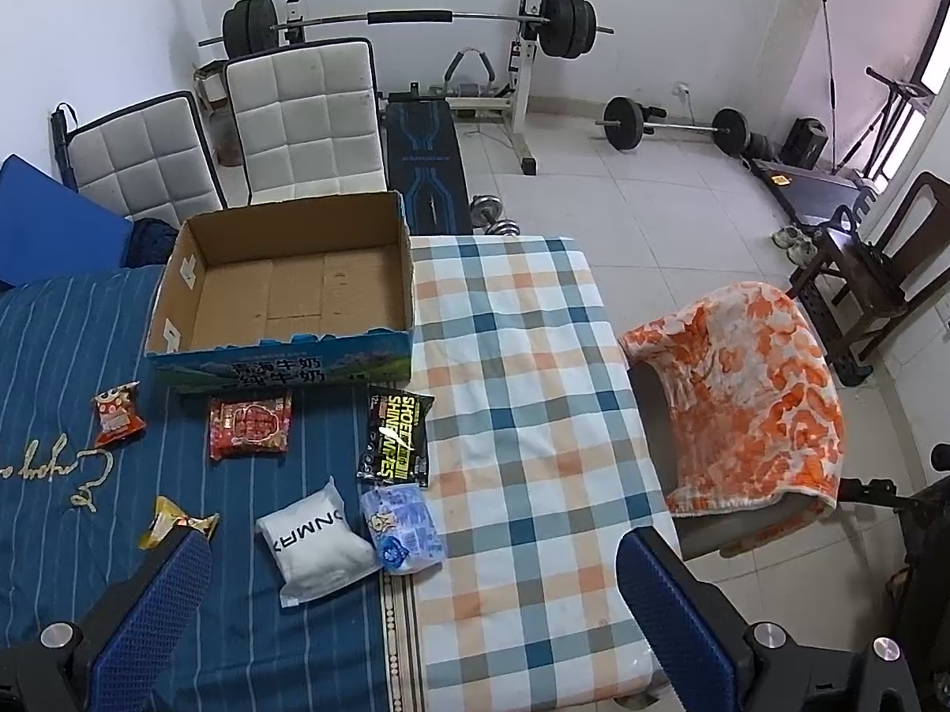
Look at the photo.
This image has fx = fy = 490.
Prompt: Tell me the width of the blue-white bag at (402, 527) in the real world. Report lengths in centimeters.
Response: Just about 6.7 centimeters.

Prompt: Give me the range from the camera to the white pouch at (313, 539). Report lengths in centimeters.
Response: Approximately 48.2 centimeters.

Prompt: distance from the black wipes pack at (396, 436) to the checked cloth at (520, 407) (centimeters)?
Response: roughly 16.2 centimeters

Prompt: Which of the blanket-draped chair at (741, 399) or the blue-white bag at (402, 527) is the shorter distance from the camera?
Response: It's the blue-white bag.

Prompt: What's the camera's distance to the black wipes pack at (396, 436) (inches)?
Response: I'd estimate 22.7 inches.

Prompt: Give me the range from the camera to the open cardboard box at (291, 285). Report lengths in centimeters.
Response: Somewhere near 70.8 centimeters.

